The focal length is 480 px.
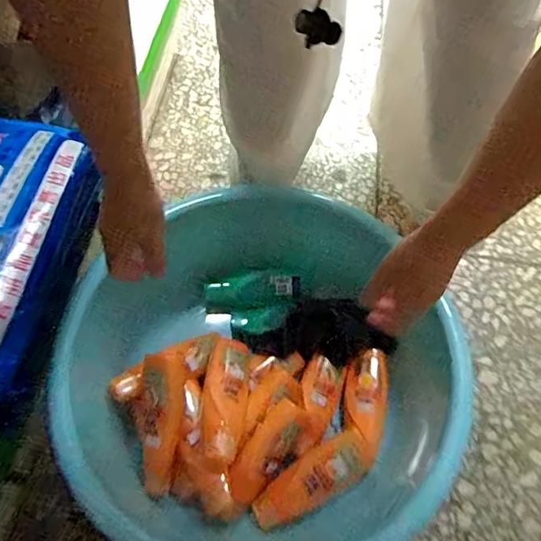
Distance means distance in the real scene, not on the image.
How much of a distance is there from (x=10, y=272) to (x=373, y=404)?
18.56 inches

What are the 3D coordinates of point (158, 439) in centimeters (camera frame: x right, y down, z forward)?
(-13.2, 20.0, 56.5)

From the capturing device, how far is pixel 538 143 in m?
0.307

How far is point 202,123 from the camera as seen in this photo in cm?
93.1

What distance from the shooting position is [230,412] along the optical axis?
1.927 ft

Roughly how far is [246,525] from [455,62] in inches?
23.39

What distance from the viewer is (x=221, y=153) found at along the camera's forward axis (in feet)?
2.926

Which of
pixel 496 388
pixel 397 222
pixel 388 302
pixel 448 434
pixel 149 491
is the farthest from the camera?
pixel 397 222

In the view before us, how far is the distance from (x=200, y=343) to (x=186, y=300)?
7.9cm

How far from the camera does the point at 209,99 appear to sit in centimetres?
96.0

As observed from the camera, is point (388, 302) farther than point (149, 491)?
No

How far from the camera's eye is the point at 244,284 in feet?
2.411

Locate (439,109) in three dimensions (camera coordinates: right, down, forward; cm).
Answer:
(20.4, -19.4, 57.9)

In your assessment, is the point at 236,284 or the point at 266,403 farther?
the point at 236,284

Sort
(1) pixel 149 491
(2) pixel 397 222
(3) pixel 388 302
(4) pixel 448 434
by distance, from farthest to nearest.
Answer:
(2) pixel 397 222, (1) pixel 149 491, (4) pixel 448 434, (3) pixel 388 302

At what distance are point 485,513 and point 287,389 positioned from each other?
0.305 meters

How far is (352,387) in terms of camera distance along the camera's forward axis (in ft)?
2.214

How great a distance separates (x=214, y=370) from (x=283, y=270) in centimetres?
19.2

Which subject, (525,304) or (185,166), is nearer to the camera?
(525,304)

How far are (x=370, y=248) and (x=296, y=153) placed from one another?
0.176 metres

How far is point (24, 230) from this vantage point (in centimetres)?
46.7

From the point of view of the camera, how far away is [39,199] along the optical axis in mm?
481

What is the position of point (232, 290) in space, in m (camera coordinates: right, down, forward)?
(-0.058, 0.031, 0.731)
